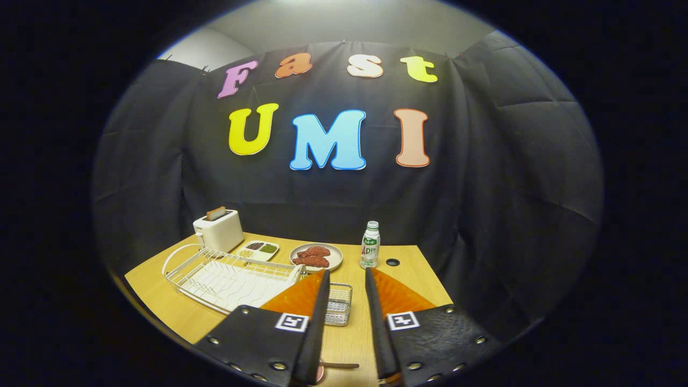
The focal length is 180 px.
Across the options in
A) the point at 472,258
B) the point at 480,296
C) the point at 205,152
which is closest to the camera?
the point at 480,296

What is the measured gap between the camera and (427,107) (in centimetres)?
65.3

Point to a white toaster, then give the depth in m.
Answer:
(219, 230), 0.520 m

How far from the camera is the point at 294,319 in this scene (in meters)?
0.062

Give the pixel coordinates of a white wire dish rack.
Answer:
[225,277]

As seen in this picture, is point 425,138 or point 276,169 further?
point 276,169

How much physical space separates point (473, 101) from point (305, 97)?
846mm

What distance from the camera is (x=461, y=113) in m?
0.640

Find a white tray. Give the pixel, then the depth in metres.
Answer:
(258,249), 0.620 metres

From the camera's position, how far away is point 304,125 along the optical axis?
0.701 m

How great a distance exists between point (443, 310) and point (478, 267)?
0.792m

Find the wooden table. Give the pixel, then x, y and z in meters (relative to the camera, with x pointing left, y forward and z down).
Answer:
(409, 268), at (-0.215, 0.564, 0.280)

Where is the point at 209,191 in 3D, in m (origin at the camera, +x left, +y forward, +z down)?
(0.780, 0.756, -0.061)

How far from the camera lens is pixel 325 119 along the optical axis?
691 millimetres

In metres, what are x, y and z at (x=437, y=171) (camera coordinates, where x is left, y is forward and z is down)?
(-0.394, 0.708, -0.148)

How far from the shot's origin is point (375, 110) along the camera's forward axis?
66.9cm

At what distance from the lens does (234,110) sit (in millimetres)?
682

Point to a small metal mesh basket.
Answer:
(339,304)

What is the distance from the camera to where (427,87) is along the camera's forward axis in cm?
63.0

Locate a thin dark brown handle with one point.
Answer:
(339, 365)

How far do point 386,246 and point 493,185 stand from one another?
0.579 meters

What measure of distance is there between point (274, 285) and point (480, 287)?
0.818 meters

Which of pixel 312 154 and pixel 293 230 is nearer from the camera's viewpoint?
pixel 312 154
